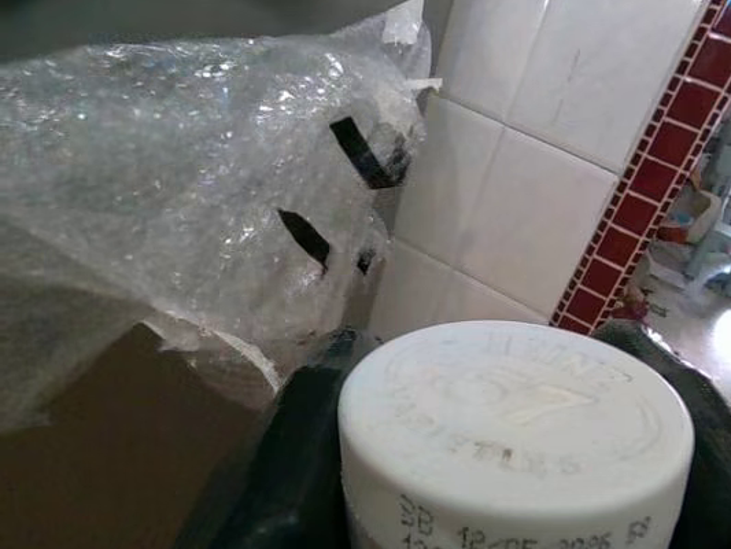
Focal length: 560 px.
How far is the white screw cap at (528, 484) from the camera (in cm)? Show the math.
True span ~ 3.6 cm
Opposite edges: (342, 484), (686, 484)
Apparent span = 686 - 342 = 344 px
Distance = focal length * true span / apparent span = 560 * 3.6 / 344 = 5.9 cm
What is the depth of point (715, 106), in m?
0.645
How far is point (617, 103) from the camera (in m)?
0.712
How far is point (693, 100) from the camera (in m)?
0.664
